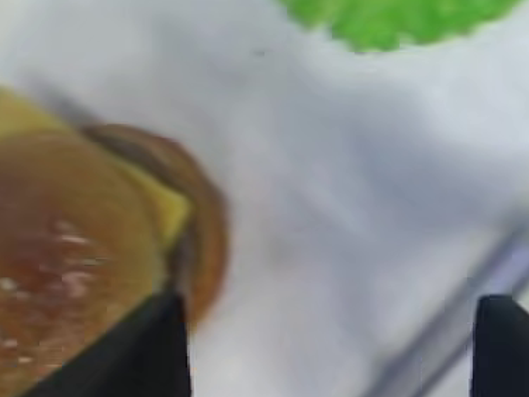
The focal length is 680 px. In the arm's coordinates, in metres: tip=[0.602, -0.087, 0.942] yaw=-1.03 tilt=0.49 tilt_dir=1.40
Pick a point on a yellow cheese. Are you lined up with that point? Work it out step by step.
Yellow cheese: at (11, 114)
Going straight down, the gripper lands at: (463, 242)
Error right in the image ≈ -0.149 m
Error up in the image ≈ 0.042 m
Image right, in the arm's axes = (cos(yaw), sin(yaw)) = (cos(-1.03), sin(-1.03)) = (0.515, -0.857)
Image up, in the arm's axes = (-sin(yaw), cos(yaw)) = (0.857, 0.515)
Move = error right × image right + error up × image up = -0.149 × (0.515, -0.857) + 0.042 × (0.857, 0.515) = (-0.041, 0.149) m
New position = tip + move = (0.602, -0.087) + (-0.041, 0.149) = (0.561, 0.062) m
Distance to move = √((-0.041)² + 0.149²) = 0.155 m
Lined up (within 0.02 m)? 0.155 ≥ 0.02, so no
